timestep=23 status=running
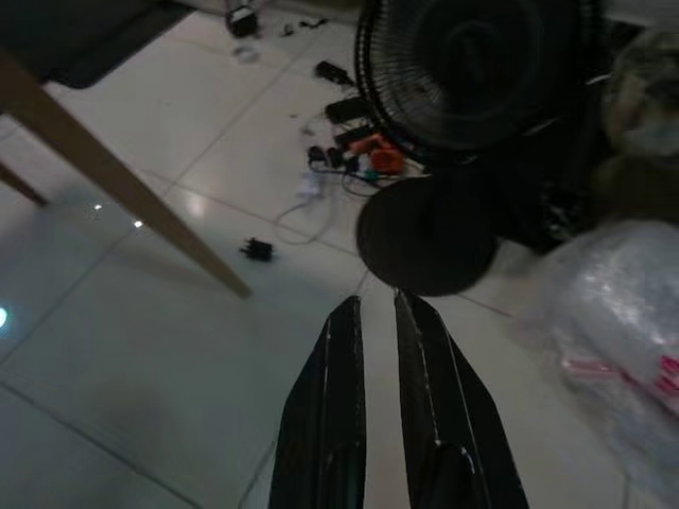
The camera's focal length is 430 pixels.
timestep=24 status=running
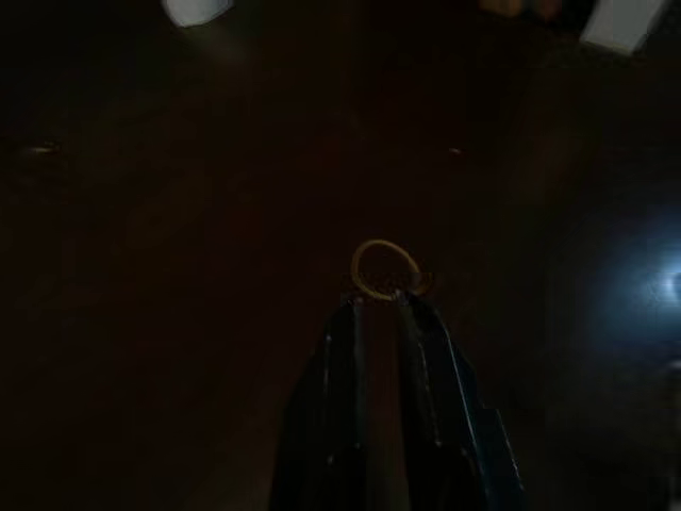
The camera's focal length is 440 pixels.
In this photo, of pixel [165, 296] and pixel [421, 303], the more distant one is pixel [165, 296].
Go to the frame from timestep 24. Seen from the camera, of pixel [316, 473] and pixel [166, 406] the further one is pixel [166, 406].
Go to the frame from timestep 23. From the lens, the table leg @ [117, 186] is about 554 millimeters away.
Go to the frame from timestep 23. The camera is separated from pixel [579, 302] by 716 millimeters.
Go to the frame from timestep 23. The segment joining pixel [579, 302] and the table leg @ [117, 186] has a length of 718 millimeters.
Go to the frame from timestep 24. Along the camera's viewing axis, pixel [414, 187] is 305 millimeters out.
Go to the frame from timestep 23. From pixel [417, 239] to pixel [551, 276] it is 286 millimeters.
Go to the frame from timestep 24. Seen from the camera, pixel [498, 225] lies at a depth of 287 millimeters.
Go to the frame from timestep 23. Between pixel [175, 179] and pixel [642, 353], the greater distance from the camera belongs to pixel [175, 179].
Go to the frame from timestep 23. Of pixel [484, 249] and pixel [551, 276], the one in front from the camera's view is pixel [551, 276].
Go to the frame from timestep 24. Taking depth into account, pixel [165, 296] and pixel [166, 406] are 63 millimeters apart.
